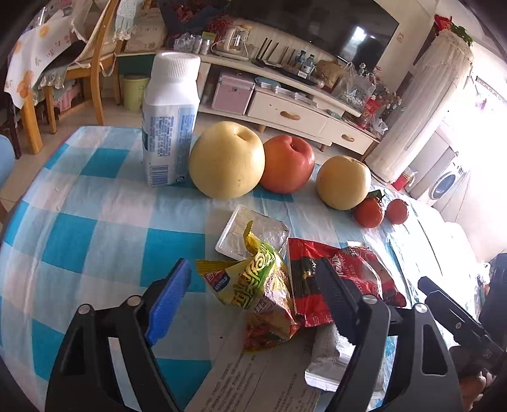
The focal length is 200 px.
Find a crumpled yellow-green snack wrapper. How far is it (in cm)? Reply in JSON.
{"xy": [256, 285], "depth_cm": 10.8}
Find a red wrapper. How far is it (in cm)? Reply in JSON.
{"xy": [311, 305], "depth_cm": 11.8}
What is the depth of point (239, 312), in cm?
14.3
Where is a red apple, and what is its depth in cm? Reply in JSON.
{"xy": [288, 163], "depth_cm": 20.9}
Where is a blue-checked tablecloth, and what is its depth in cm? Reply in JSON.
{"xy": [94, 228], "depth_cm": 13.5}
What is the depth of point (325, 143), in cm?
138.2
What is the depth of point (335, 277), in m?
0.087
